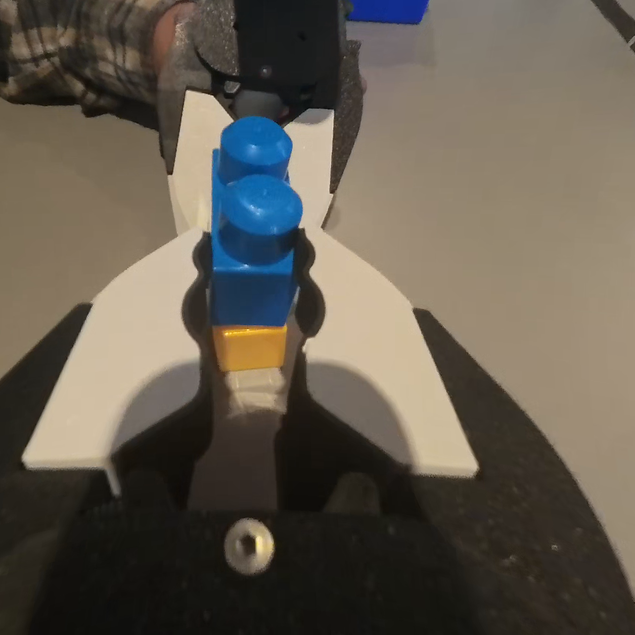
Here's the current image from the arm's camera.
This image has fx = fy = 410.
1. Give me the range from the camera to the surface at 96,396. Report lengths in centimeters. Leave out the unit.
6.9
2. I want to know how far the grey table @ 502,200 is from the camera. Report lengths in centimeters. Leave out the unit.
28.0
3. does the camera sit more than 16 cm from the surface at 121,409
No
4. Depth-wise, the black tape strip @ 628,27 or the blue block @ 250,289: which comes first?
blue block
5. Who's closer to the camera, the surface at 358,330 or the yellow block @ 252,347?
surface at 358,330
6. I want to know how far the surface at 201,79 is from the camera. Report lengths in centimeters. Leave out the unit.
17.2
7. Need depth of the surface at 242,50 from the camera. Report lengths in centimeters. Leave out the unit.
16.8
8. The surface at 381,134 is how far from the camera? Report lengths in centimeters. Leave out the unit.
30.4
